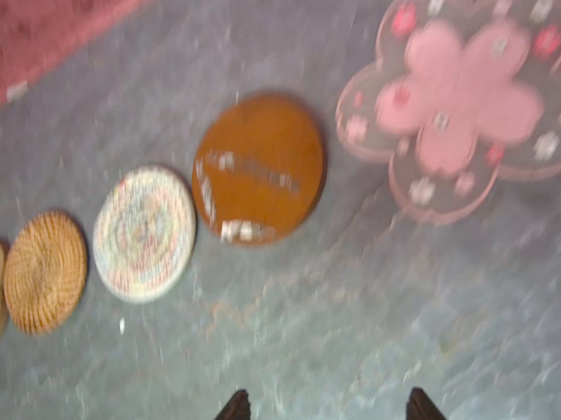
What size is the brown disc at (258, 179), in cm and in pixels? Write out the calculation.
Physical size ≈ 10.8 cm
Edge pixels: (251, 97), (264, 243)
Size in pixels = √((264 − 251)² + (243 − 97)²) = 147 px
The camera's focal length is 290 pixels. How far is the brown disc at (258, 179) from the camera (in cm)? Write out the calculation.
Depth = focal length × physical size ÷ size in pixels = 290 × 10.8 ÷ 147 = 21.3 cm
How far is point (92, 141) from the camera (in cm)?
28.4
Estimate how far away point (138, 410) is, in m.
0.23
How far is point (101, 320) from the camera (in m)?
0.25
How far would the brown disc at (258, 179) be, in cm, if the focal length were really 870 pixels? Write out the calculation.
Depth = focal length × physical size ÷ size in pixels = 870 × 10.8 ÷ 147 = 63.9 cm
